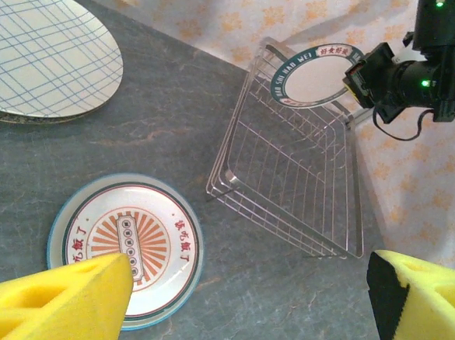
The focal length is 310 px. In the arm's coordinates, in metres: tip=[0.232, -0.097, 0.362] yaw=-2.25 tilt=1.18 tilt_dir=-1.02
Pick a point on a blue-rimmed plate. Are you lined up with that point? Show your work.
Blue-rimmed plate: pixel (128, 213)
Where the gripper would land, going straight down: (46, 336)
Error right in the picture ≈ 0.051 m
Error up in the picture ≈ 0.150 m
Picture right, in the arm's axes = (cos(yaw), sin(yaw)) = (cos(-2.25), sin(-2.25)) = (-0.628, -0.778)
Picture up, in the arm's axes = (-sin(yaw), cos(yaw)) = (0.778, -0.628)
Move = error right × picture right + error up × picture up = 0.051 × (-0.628, -0.778) + 0.150 × (0.778, -0.628) = (0.085, -0.134) m
Goal = tip + move = (0.232, -0.097) + (0.085, -0.134) = (0.317, -0.231) m
Length of the move = √(0.085² + (-0.134)²) = 0.159 m
Lined up (within 0.02 m)? 0.159 ≥ 0.02, so no
